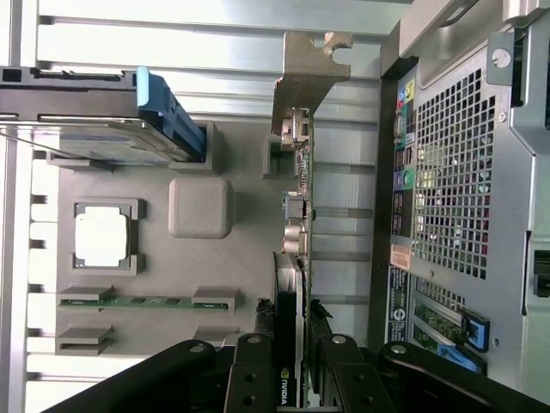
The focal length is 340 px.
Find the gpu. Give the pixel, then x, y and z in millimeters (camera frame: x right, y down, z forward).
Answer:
(297, 214), at (11, 2, 156)

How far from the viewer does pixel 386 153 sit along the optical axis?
29.2cm

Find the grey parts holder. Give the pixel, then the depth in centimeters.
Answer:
[241,155], 30.0 centimeters

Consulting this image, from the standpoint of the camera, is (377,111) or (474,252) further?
(377,111)

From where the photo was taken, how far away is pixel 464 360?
0.571 feet

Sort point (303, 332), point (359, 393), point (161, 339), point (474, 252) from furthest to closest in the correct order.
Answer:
point (161, 339) → point (474, 252) → point (303, 332) → point (359, 393)

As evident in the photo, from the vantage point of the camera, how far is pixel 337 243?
309mm

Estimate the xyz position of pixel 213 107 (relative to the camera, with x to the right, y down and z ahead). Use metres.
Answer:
(-0.055, -0.092, 0.304)

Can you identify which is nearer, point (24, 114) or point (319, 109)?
point (24, 114)

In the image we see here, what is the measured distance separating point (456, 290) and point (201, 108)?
0.245m

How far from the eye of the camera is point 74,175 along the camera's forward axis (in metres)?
0.295

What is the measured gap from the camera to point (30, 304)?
30.2 cm

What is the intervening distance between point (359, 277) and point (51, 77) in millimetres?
268

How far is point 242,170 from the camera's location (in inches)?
11.83

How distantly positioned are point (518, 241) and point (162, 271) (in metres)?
0.260

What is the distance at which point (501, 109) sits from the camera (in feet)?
0.528

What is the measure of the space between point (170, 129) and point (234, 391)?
13.9 centimetres

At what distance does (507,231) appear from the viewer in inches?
6.04

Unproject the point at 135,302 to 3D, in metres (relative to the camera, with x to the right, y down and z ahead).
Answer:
(-0.116, 0.077, 0.282)
